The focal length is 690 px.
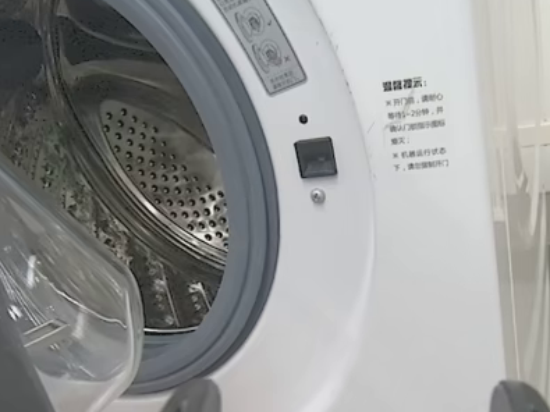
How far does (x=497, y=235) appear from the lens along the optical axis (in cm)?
33.4

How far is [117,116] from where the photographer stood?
0.757 meters

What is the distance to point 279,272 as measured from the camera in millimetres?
405

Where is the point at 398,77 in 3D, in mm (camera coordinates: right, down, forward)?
(58, -58, 320)

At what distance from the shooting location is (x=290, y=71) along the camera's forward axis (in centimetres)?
35.8

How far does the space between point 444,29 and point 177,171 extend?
1.615ft

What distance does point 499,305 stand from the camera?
13.45 inches

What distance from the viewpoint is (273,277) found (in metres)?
0.413

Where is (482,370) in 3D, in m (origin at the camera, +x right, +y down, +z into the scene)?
(0.113, 0.090, 0.357)

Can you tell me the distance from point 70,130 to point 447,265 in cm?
53.1

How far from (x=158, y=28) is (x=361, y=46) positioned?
113 millimetres

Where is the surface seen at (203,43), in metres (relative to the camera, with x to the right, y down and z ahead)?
(-0.036, -0.082, 0.370)

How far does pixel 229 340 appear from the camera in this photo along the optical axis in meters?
0.439

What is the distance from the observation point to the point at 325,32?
34.0 cm

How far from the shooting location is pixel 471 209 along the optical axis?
1.081 feet
